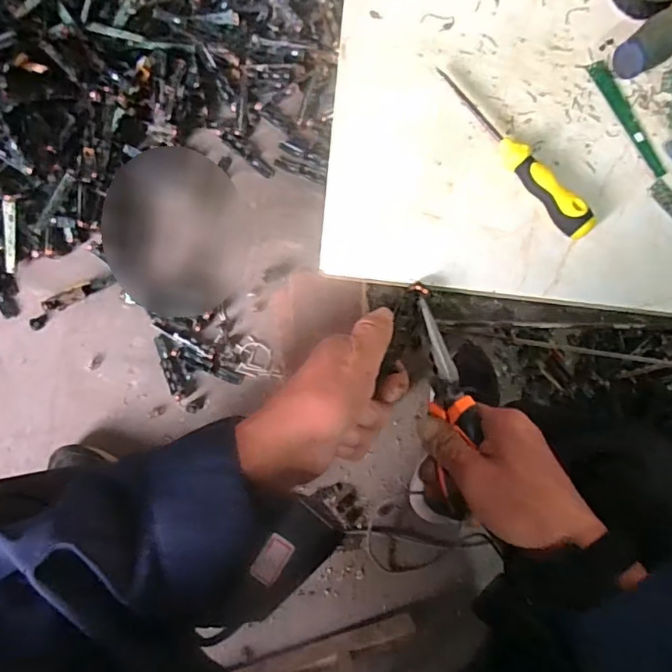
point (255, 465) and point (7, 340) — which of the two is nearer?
point (255, 465)

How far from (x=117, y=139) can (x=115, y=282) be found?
0.683 feet

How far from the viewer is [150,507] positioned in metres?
0.235

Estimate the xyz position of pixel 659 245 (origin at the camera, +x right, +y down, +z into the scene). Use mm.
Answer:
(237, -65, 381)

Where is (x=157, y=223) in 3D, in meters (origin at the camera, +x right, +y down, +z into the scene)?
(-0.267, -0.165, 0.808)

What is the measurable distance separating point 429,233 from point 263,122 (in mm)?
583

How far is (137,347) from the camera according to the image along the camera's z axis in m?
0.756

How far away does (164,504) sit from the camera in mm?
235

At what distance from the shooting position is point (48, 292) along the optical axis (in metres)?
0.761

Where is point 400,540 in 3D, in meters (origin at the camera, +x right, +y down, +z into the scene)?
(0.094, 0.298, 0.724)

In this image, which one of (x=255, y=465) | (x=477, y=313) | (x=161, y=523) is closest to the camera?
(x=161, y=523)

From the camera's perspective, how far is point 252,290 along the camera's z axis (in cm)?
81.0

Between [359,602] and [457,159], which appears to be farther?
[359,602]

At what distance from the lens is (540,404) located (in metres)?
0.773

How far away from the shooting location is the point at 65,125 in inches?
30.34

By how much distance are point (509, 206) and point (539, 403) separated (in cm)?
48.0

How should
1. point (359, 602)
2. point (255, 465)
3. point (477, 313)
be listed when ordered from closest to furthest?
point (255, 465) < point (477, 313) < point (359, 602)

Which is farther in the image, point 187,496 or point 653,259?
point 653,259

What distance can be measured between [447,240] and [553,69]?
0.162 meters

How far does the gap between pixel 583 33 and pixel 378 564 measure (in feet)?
2.099

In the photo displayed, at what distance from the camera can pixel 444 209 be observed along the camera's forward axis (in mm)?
370

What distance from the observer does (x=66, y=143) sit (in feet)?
2.546

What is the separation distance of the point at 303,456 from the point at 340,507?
479mm
